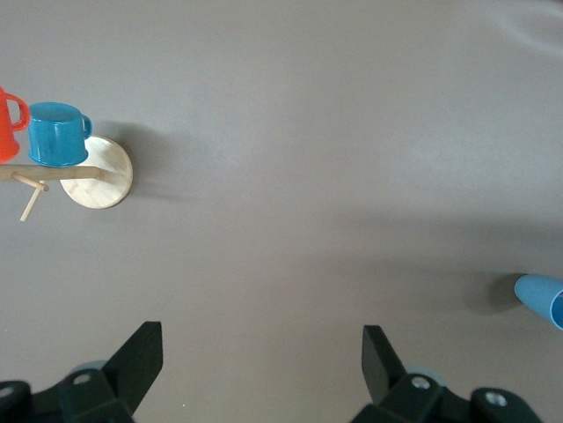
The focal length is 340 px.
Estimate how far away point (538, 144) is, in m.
0.609
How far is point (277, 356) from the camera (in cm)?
66.3
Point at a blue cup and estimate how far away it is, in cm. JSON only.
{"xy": [59, 129], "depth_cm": 45.7}
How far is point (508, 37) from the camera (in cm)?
58.4
